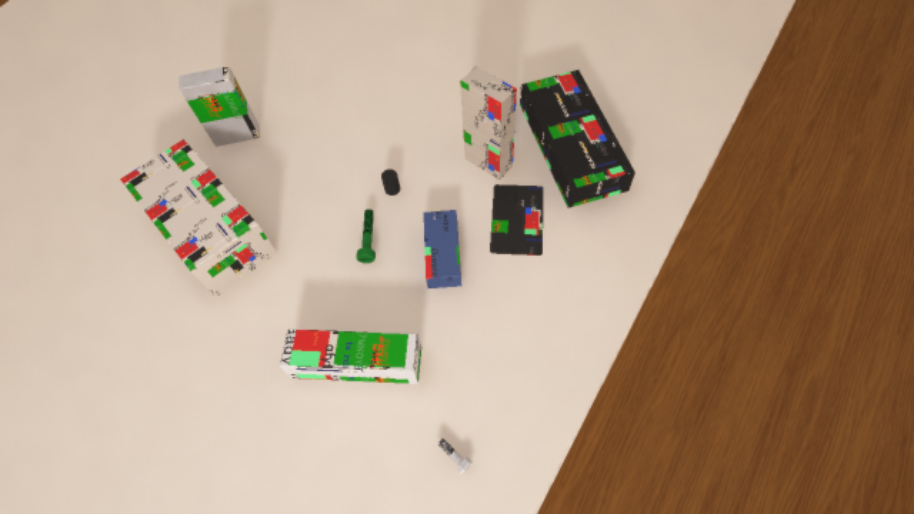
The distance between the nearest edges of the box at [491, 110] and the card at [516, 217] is 6 millimetres.
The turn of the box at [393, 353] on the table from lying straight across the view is 3 degrees.
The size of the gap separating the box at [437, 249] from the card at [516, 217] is 31 millimetres.
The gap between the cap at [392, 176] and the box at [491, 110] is 80 millimetres.
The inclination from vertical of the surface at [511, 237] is 90 degrees.
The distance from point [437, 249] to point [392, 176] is 102 millimetres.
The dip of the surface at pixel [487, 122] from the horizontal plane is 90 degrees.
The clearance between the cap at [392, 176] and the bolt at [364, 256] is 30 millimetres.
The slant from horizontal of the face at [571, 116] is 0 degrees.
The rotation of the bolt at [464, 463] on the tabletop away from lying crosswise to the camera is 44 degrees.
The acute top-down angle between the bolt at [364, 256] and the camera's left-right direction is 89 degrees.
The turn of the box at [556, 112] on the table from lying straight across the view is 74 degrees.
